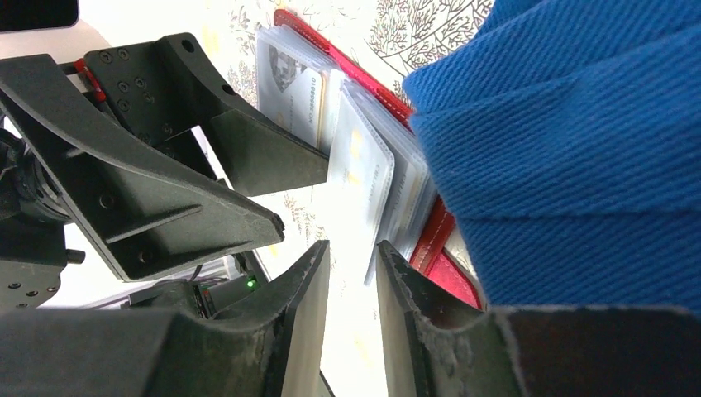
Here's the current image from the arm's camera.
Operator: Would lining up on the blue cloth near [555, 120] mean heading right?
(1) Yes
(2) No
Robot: 1
